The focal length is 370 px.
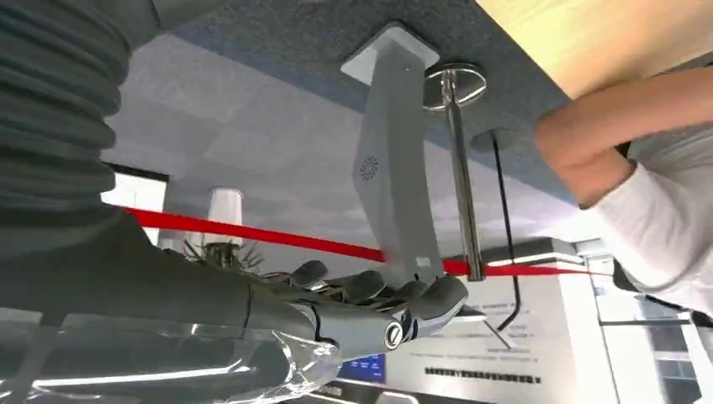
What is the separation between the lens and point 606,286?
216.05 inches

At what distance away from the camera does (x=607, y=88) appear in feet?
1.67
